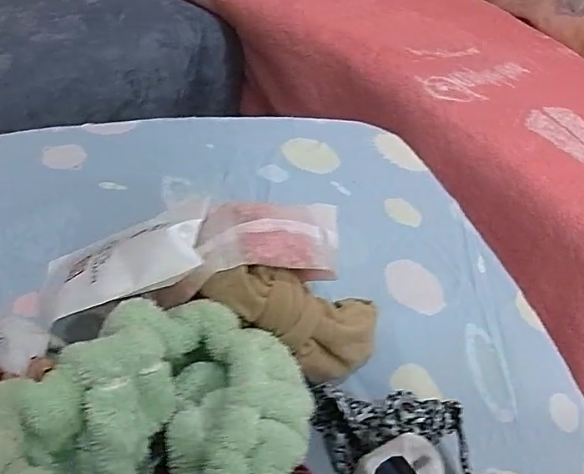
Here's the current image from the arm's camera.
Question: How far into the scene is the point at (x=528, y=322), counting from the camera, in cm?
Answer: It's roughly 36.2 cm from the lens.

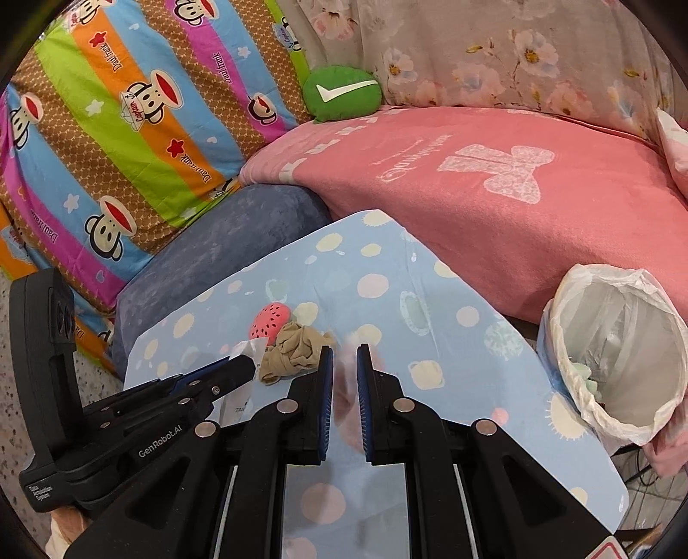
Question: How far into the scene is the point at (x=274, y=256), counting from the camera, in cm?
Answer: It's roughly 51.6 cm from the lens.

